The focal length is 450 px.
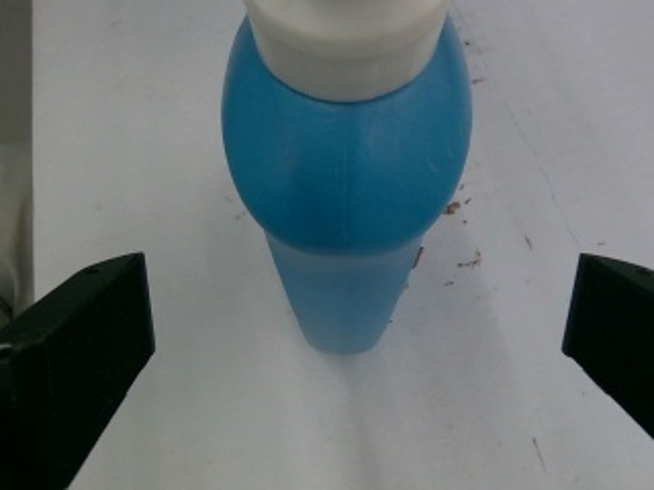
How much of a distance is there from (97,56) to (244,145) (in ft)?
0.941

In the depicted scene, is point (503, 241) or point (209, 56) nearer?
point (503, 241)

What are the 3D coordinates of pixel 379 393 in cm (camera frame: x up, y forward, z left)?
(-7.4, 22.1, -2.6)

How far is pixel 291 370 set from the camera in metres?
0.226

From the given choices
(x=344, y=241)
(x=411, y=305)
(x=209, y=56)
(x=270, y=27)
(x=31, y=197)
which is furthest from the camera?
(x=31, y=197)

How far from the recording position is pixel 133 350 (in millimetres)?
86

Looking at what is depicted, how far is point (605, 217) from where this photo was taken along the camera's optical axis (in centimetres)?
25.0

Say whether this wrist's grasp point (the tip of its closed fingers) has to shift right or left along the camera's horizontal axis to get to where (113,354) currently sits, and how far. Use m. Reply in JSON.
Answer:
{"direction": "left", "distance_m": 0.045}

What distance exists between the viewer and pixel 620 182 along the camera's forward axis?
258 millimetres

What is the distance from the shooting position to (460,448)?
21.1 centimetres

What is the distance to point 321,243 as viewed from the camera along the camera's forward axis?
8.7cm

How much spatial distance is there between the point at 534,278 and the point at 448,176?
0.180m

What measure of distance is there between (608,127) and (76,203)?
32.5 cm

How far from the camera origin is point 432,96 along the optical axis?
7.8 centimetres

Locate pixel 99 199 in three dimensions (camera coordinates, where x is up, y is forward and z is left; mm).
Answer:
(28, 265, 138)

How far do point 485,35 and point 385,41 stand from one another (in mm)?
280

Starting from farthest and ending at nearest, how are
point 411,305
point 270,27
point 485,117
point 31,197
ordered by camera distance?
point 31,197, point 485,117, point 411,305, point 270,27

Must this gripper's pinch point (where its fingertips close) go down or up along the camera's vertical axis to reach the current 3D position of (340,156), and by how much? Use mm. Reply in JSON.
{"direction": "up", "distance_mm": 22}

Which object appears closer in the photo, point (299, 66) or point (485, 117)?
point (299, 66)

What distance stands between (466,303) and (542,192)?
0.267ft

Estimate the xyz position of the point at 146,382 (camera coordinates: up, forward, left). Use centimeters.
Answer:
(-7.1, 22.6, 9.3)

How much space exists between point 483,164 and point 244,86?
213 millimetres

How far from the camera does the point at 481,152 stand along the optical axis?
267 mm

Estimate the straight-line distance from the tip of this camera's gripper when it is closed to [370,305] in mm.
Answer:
25

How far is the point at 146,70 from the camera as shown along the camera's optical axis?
29.8cm

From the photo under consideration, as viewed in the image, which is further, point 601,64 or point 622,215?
point 601,64

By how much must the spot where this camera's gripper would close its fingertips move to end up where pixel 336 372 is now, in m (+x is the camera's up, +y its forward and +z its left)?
(-0.058, 0.113, 0.001)
